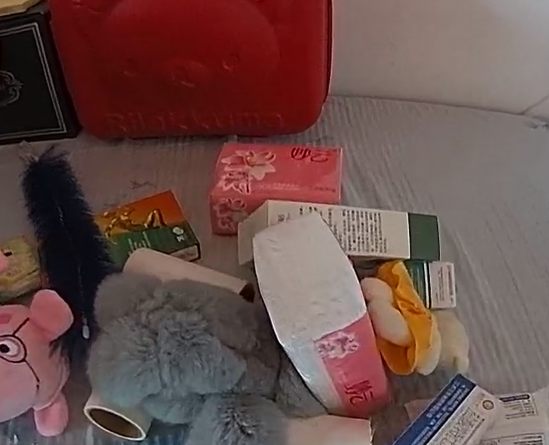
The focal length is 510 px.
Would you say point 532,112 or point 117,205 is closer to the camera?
point 117,205

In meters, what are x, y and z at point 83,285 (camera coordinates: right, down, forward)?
(-0.150, 0.046, 0.382)

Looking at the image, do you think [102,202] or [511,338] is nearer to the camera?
[511,338]

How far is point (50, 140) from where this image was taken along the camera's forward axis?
0.637m

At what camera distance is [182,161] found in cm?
57.9

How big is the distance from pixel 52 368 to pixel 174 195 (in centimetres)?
25.5

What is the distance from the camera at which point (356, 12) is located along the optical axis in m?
0.630

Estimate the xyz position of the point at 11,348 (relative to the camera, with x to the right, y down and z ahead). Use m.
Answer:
(-0.174, 0.077, 0.297)

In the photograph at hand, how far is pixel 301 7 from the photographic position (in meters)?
0.486

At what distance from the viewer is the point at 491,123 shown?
657 millimetres

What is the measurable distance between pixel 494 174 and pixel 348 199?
7.51 inches

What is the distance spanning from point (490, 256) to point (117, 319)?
34.8 cm

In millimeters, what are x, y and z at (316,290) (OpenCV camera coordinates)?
(23, 37, 277)

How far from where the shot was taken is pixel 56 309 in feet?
1.053

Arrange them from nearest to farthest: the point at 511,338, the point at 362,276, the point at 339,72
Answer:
1. the point at 362,276
2. the point at 511,338
3. the point at 339,72

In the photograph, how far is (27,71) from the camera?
0.568 meters

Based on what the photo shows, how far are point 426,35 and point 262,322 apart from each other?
510 millimetres

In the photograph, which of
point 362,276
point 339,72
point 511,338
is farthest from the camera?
point 339,72

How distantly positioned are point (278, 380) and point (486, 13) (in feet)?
1.869

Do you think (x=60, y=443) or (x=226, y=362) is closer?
(x=226, y=362)

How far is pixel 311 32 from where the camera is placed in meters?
0.506

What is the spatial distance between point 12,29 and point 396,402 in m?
0.574

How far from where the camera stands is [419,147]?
0.603 metres
